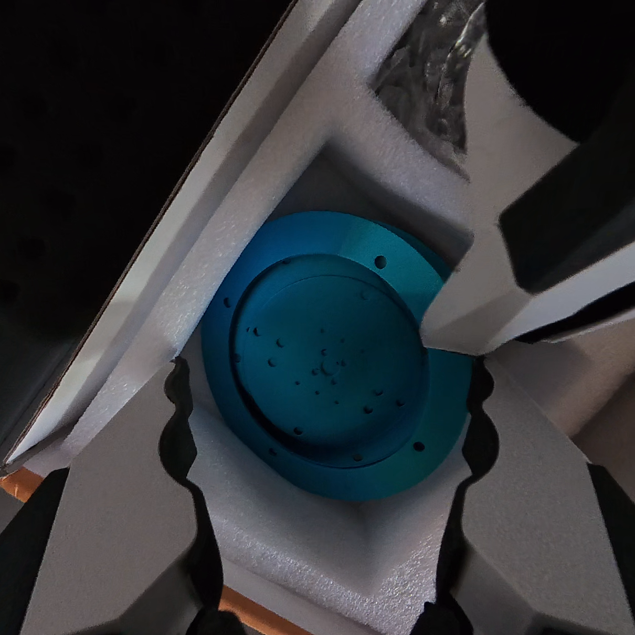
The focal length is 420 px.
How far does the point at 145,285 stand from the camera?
126mm

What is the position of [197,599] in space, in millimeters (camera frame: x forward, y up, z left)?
(66, -49, 20)

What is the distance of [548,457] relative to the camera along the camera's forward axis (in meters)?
0.083

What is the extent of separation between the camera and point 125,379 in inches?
5.40

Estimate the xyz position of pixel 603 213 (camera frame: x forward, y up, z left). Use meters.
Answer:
(0.051, 0.011, -0.034)

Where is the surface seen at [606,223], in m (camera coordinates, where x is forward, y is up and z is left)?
(0.050, 0.010, -0.034)

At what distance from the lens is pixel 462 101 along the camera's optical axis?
5.14 inches

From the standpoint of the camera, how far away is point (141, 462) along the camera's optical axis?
3.37 inches

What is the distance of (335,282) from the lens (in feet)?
0.544

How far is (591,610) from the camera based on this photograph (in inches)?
2.08

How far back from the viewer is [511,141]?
0.283 feet

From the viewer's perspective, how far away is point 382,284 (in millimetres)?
160
